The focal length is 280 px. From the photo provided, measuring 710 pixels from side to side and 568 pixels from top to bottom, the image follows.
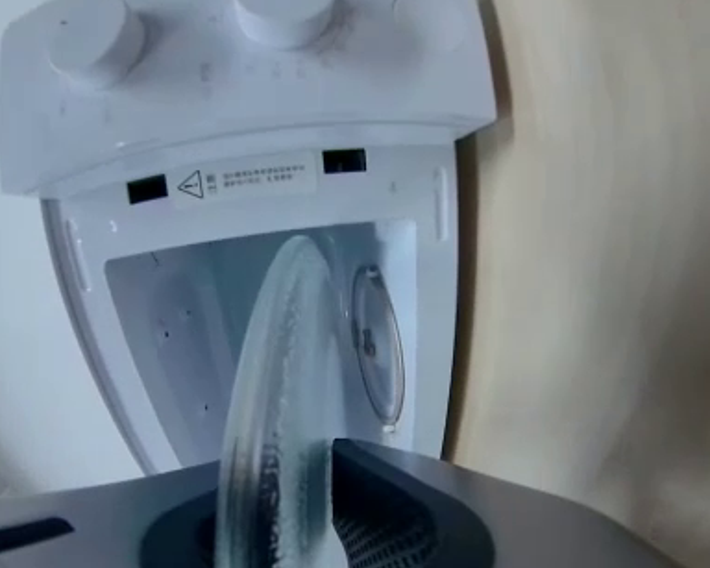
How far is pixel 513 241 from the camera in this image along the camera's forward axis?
14.4cm

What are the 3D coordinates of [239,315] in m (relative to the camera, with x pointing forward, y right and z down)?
(0.390, -0.171, 0.045)

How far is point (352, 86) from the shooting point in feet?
0.337

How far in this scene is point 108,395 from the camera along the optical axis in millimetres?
135

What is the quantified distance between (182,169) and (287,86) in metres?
0.067

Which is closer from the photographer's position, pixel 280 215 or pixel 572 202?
pixel 572 202

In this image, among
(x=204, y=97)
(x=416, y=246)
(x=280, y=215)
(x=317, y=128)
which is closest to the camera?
(x=204, y=97)

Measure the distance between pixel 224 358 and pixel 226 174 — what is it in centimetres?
31.6

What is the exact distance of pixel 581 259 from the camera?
10.4cm

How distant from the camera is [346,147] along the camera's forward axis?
136mm

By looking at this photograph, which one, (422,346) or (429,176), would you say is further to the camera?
(422,346)

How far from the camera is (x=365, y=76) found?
102 millimetres

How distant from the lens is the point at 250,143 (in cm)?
11.4

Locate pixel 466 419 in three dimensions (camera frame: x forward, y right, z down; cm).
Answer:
(19.7, 8.9, 10.4)

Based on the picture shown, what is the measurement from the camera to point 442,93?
0.362 ft

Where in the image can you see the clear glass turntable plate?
(281, 402)

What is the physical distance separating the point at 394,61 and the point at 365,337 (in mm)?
262

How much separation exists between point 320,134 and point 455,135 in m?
0.071
